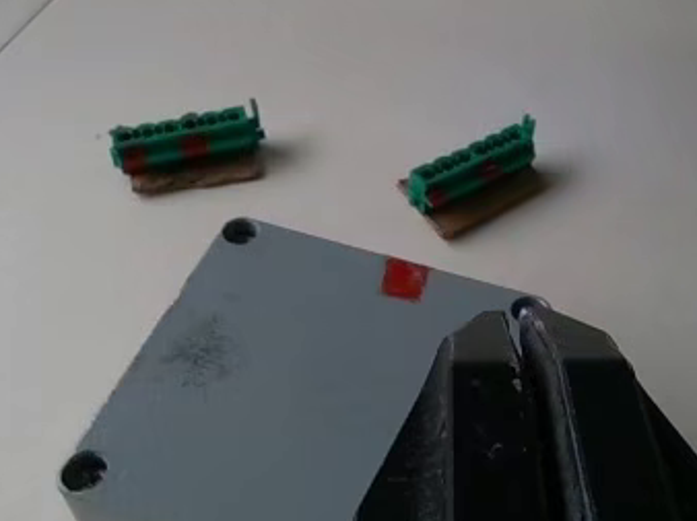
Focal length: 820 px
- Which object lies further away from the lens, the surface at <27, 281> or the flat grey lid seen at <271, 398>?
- the surface at <27, 281>
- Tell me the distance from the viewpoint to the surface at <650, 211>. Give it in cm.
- 26.2 cm
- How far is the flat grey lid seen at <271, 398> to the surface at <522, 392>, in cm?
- 9.1 cm
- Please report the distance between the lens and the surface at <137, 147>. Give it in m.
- 0.268 m
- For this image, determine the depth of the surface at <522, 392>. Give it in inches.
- 2.8 in
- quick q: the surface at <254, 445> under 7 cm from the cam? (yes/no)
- no
